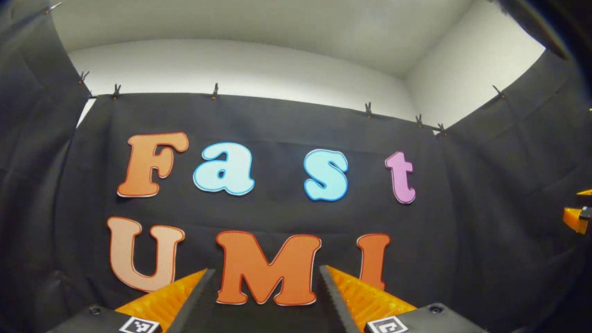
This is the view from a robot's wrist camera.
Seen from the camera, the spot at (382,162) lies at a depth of 35.9 inches.
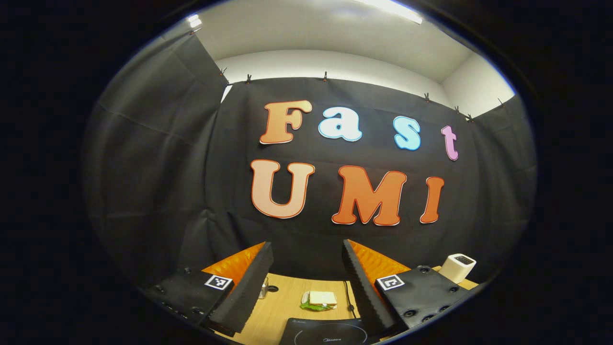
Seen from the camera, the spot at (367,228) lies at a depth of 24.8 inches.
